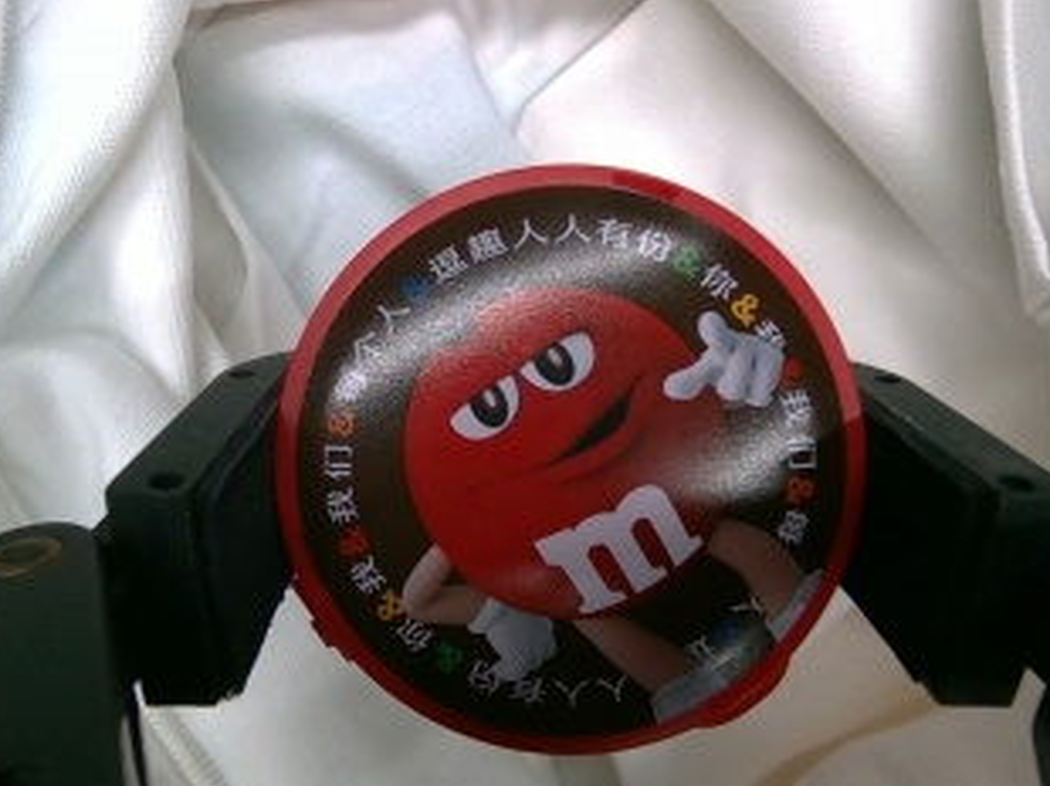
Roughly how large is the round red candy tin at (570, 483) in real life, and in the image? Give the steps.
True size ~ 6.4 cm
Edge pixels: (570, 167), (570, 750)
Size in pixels = 750 - 167 = 583 px
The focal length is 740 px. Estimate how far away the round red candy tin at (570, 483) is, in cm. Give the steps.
Distance = focal length * true size / size in pixels = 740 * 6.4 / 583 = 8.1 cm
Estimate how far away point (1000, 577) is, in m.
0.070
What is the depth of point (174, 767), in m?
0.129
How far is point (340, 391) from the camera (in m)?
0.081
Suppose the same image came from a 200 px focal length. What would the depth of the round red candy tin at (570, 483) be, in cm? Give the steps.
Distance = focal length * true size / size in pixels = 200 * 6.4 / 583 = 2.2 cm
